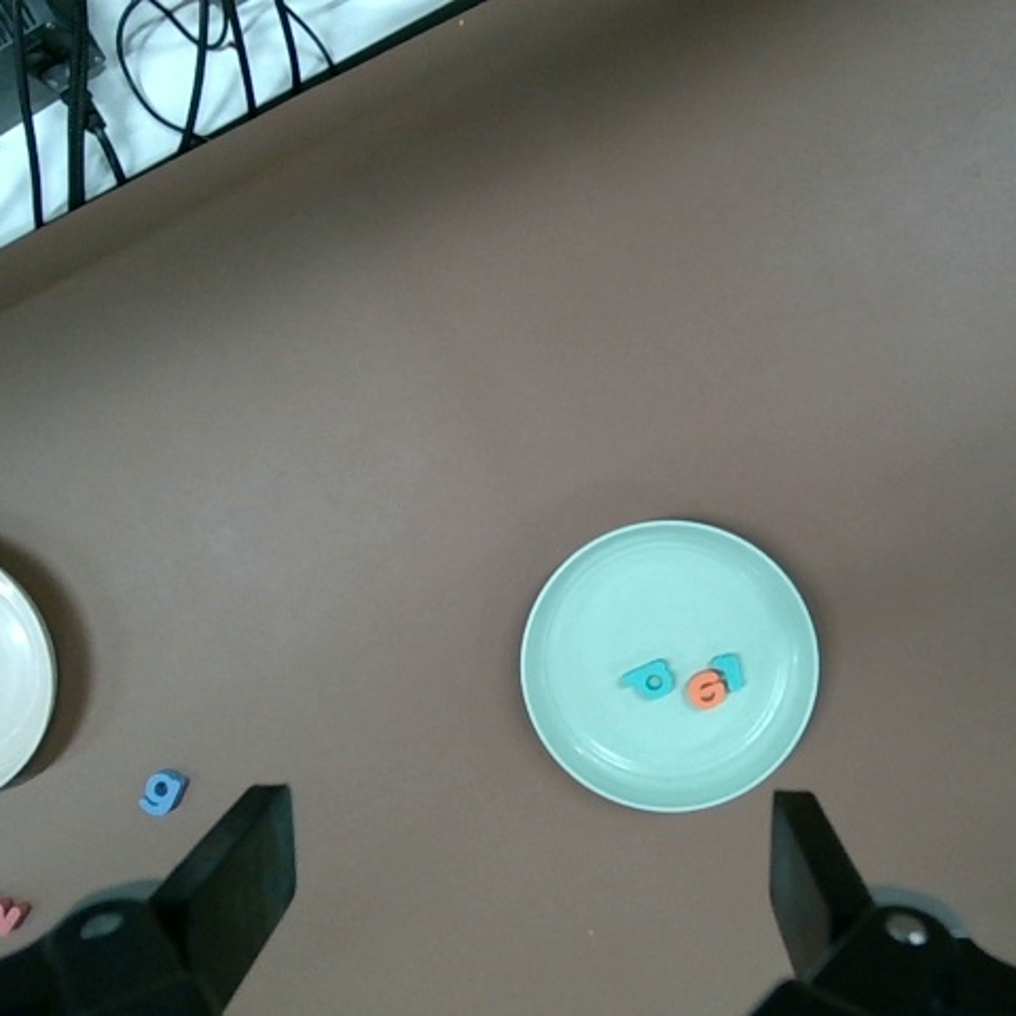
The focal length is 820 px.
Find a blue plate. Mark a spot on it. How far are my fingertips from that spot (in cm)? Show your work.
Where the fingertips would meet: pixel (539, 809), depth: about 16.4 cm
Blue plate: pixel (669, 646), depth: about 56.8 cm
Forward = object depth - fingertip depth = 56.8 - 16.4 = 40.4 cm
Right of the fingertips: about 6.4 cm
Down from the fingertips: about 3.4 cm
Total distance = sqrt(forward^2 + right^2 + down^2) = sqrt(40.4^2 + 6.4^2 + 3.4^2) = 41.0 cm
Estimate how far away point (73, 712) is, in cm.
60.1
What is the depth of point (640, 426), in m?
0.564
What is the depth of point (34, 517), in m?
0.592
